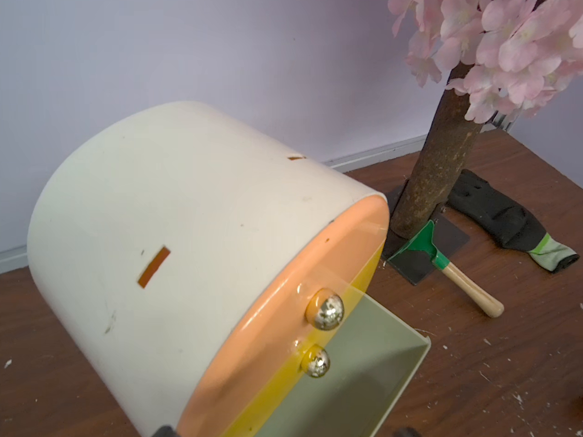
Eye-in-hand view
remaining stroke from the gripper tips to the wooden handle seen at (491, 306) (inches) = 11.0
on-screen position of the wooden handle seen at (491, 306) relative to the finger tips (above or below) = above
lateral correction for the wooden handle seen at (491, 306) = right
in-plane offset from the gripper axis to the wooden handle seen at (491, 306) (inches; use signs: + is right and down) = (11.1, 6.1)
